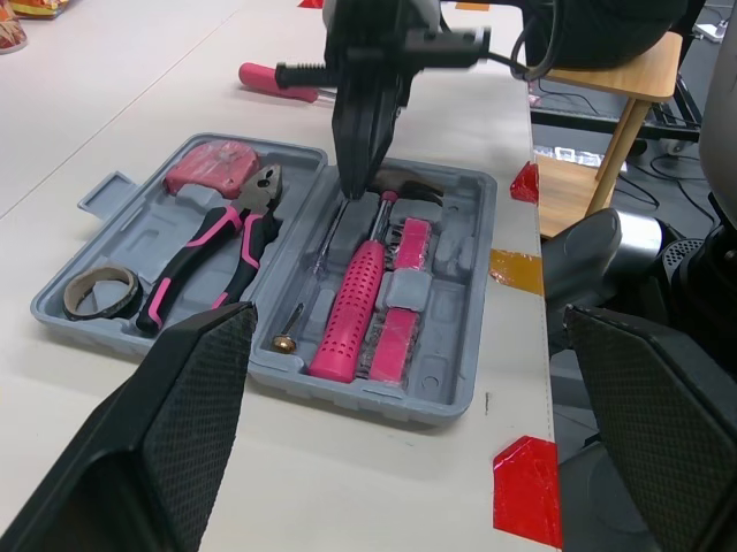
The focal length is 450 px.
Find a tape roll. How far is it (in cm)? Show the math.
Pixel: (83, 282)
Edge pixels: (64, 294), (142, 290)
Span in pixels = √((142 − 64)² + (294 − 290)²) = 78 px
Physical span ≈ 4.6 cm
Distance from the camera = focal length × physical span / span in pixels = 450 × 4.6 / 78 = 26.5 cm
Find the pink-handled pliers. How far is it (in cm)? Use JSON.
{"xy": [249, 213], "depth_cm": 31.6}
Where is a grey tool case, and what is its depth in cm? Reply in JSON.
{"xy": [150, 223], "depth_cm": 32.1}
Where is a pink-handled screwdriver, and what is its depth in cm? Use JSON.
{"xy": [259, 77], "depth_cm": 45.4}
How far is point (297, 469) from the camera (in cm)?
21.4
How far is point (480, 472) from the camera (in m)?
0.22
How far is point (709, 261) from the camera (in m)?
0.31
